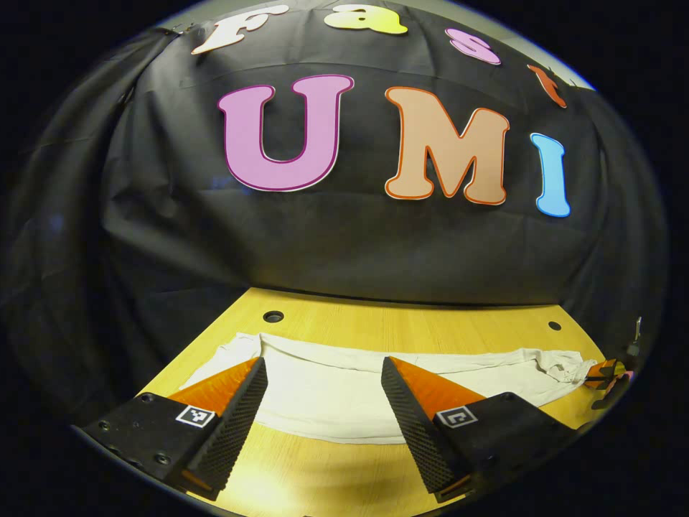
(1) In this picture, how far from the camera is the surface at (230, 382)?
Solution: 0.098 metres
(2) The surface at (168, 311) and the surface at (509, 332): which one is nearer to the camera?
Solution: the surface at (509, 332)
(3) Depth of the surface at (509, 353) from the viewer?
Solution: 0.370 metres
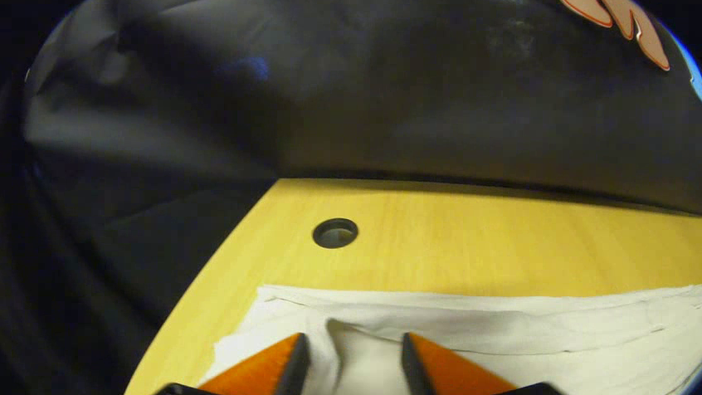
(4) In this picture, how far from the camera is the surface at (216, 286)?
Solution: 0.211 metres
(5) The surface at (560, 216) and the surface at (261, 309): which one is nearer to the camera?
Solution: the surface at (261, 309)
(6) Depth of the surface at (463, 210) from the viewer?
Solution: 0.278 metres
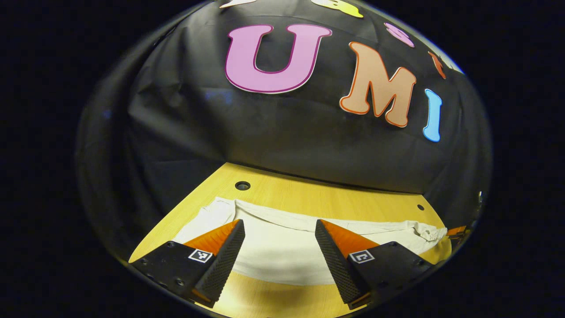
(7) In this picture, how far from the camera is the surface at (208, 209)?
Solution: 0.336 metres
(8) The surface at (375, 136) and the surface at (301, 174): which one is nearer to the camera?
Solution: the surface at (375, 136)
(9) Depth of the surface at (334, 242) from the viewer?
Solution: 0.093 metres
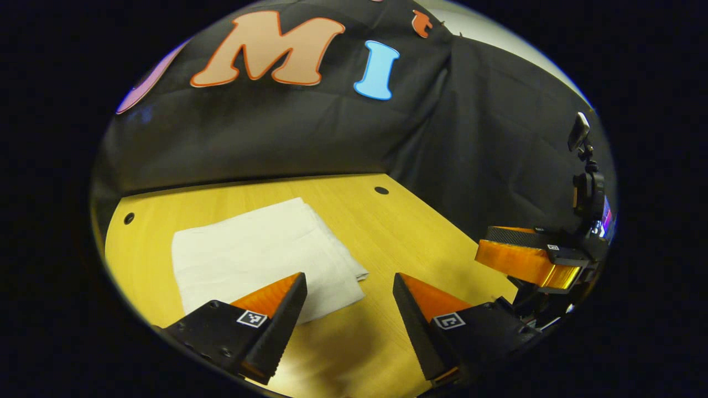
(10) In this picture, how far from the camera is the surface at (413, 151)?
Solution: 0.635 metres
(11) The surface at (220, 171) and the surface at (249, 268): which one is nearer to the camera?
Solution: the surface at (249, 268)
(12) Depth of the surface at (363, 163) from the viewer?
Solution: 0.554 metres
